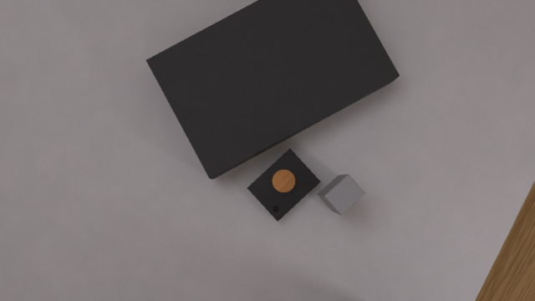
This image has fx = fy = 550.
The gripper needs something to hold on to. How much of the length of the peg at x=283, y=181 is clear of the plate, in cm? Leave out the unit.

1.0

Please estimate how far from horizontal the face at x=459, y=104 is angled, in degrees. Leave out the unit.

0

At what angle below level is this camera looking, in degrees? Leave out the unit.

87

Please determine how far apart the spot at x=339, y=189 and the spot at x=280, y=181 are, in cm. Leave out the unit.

9.1

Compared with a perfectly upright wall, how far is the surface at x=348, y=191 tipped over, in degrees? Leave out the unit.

90

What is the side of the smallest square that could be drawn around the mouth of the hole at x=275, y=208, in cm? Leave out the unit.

0.7

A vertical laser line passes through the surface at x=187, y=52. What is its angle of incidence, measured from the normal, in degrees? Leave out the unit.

0

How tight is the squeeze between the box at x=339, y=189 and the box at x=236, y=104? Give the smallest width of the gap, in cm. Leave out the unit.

6.9

